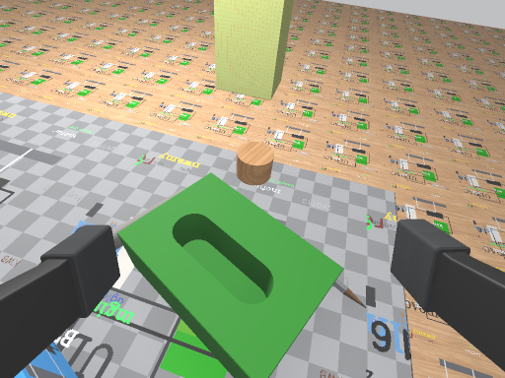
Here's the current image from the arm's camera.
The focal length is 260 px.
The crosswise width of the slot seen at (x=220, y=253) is 3.1 cm.
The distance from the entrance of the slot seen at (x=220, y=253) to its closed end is 3.9 cm.
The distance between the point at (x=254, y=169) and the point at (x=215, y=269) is 11.9 cm.
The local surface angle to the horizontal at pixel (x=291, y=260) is 0°.
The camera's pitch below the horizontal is 47°.
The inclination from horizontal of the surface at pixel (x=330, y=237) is 0°.
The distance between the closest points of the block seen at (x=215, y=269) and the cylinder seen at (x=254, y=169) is 5.1 cm.
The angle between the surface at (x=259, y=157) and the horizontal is 0°.
